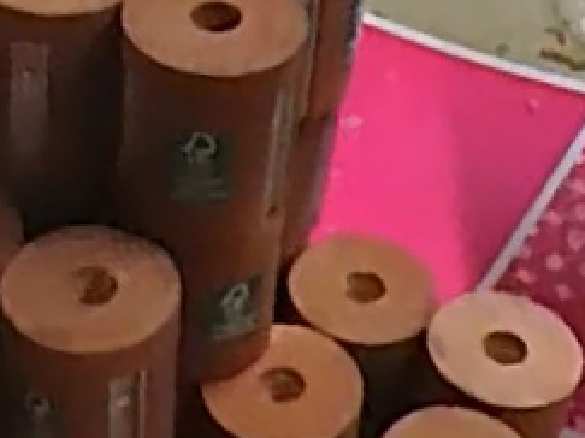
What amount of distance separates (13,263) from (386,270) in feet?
0.720

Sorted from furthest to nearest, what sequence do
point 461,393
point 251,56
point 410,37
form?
point 410,37
point 461,393
point 251,56

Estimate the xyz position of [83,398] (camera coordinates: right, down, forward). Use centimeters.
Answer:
(-9.1, 7.8, 63.3)

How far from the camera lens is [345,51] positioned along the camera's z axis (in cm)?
69.8

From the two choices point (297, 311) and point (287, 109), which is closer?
point (287, 109)

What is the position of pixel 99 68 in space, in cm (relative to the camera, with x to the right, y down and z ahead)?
(-8.3, -6.5, 62.7)

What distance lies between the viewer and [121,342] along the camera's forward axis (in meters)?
0.611

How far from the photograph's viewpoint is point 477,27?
1440 mm

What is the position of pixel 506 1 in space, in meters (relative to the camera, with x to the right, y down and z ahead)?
(0.213, -0.217, 1.468)

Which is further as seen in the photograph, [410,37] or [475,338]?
[410,37]

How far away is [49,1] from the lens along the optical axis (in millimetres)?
623

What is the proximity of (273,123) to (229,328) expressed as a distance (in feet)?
0.397

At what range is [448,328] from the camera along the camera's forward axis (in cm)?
76.4

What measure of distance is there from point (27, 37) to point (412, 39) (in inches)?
32.84

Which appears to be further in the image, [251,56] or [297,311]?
[297,311]

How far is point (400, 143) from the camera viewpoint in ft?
4.309

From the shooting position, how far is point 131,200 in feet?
2.224

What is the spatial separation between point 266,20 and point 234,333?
160mm

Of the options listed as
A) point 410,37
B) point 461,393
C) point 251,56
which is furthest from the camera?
point 410,37

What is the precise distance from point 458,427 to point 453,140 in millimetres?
627

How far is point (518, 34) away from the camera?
143.5 centimetres

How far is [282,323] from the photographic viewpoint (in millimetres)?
763

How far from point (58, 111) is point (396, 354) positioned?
21.6 cm
